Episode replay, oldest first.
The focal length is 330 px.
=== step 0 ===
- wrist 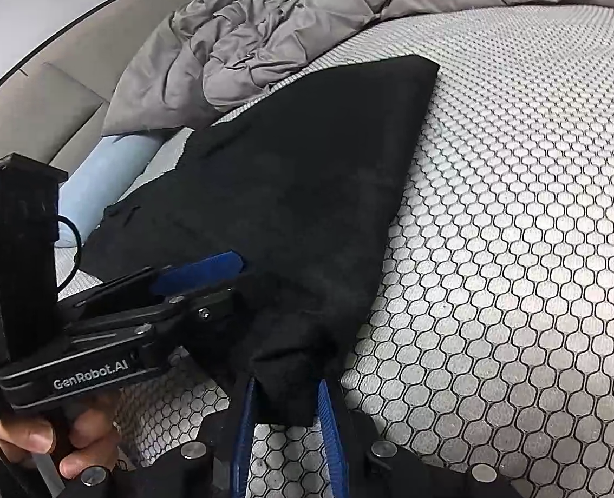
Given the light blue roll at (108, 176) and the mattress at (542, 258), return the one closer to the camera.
The mattress.
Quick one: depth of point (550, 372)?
9.0 centimetres.
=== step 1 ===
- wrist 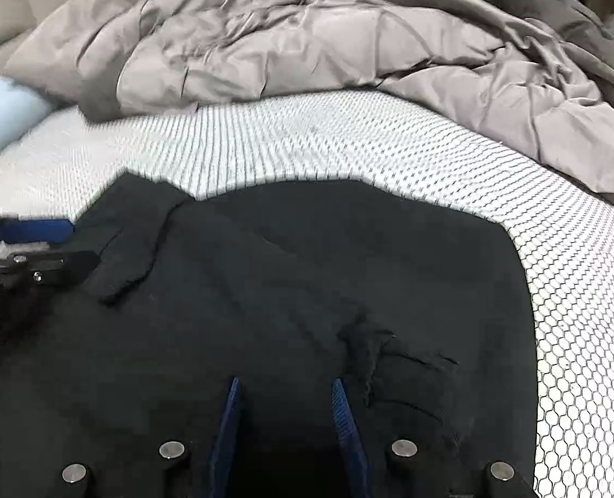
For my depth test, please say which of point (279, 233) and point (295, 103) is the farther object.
Point (295, 103).
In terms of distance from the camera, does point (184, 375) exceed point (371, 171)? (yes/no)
No.
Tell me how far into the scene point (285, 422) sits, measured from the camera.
10.1 centimetres.
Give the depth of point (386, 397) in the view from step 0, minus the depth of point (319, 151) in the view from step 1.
-18.5 centimetres.
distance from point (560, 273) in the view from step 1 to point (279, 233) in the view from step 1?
20.8 centimetres.
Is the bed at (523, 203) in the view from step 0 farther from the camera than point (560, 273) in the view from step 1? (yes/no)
No.
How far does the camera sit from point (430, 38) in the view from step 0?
33.0 centimetres.
